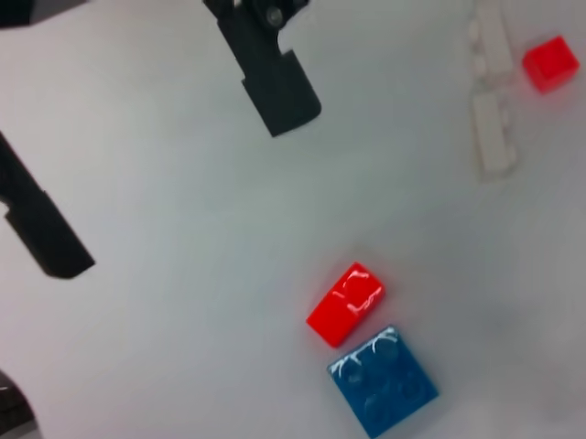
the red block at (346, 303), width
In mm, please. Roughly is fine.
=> 16
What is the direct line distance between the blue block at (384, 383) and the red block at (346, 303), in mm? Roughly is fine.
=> 33
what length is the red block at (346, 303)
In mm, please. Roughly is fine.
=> 31
